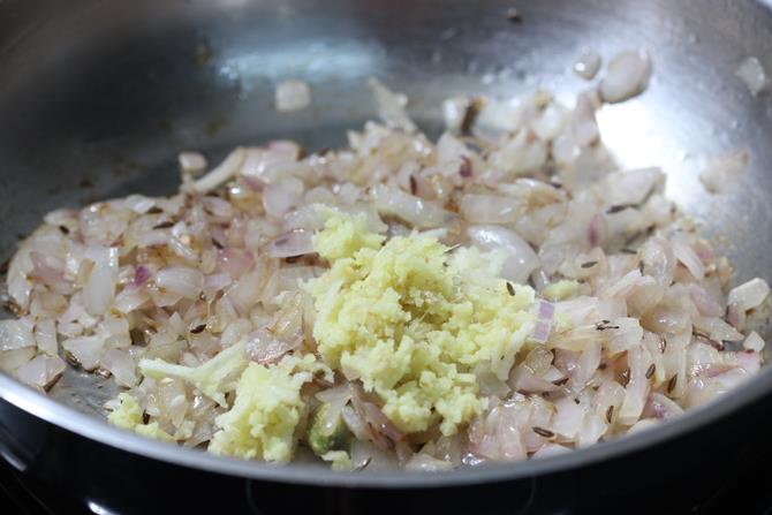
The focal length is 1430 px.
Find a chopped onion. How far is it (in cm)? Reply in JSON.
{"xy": [410, 207], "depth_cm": 36.2}
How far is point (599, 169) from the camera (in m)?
0.40
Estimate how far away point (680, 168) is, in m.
0.39
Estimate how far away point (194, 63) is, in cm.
42.1
